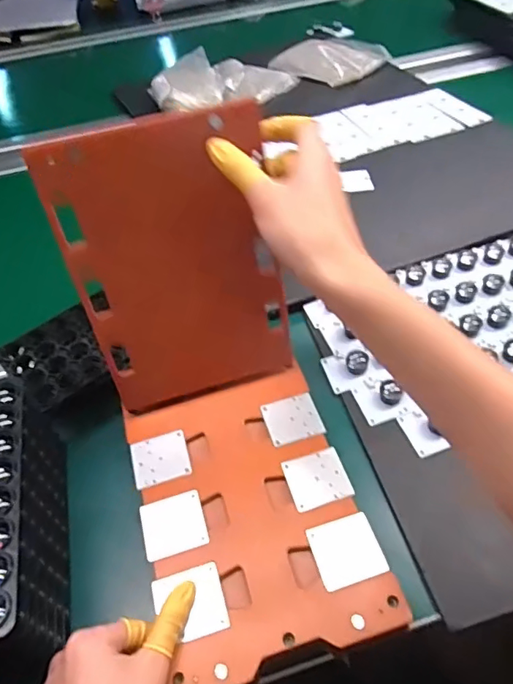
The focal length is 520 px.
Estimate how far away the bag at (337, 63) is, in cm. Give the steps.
Endpoints: (272, 58), (382, 66)
Actual size ≈ 20.9 cm
Size in the image = √((382 − 272)² + (66 − 58)²) = 110 px
Distance from the camera = focal length × actual size / size in the image = 520 × 20.9 / 110 = 98.8 cm
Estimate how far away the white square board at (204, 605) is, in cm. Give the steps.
Endpoints: (155, 613), (222, 590)
Actual size ≈ 5.0 cm
Size in the image = √((222 − 155)² + (613 − 590)²) = 71 px
Distance from the camera = focal length × actual size / size in the image = 520 × 5.0 / 71 = 36.6 cm
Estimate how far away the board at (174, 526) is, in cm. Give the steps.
Endpoints: (143, 535), (204, 516)
Actual size ≈ 5.0 cm
Size in the image = √((204 − 143)² + (535 − 516)²) = 64 px
Distance from the camera = focal length × actual size / size in the image = 520 × 5.0 / 64 = 40.6 cm
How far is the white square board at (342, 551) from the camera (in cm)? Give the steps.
Endpoints: (315, 562), (377, 540)
Actual size ≈ 4.9 cm
Size in the image = √((377 − 315)² + (562 − 540)²) = 66 px
Distance from the camera = focal length × actual size / size in the image = 520 × 4.9 / 66 = 38.6 cm
